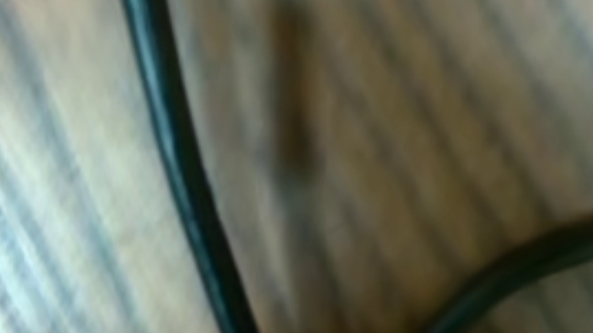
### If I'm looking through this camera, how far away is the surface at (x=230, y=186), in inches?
3.7 inches

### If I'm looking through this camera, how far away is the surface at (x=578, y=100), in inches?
3.5 inches

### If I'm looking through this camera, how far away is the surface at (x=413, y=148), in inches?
3.6 inches

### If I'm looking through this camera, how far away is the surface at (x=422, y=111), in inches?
3.6 inches

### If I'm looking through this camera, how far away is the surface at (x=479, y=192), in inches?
3.6 inches

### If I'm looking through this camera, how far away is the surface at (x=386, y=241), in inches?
3.7 inches

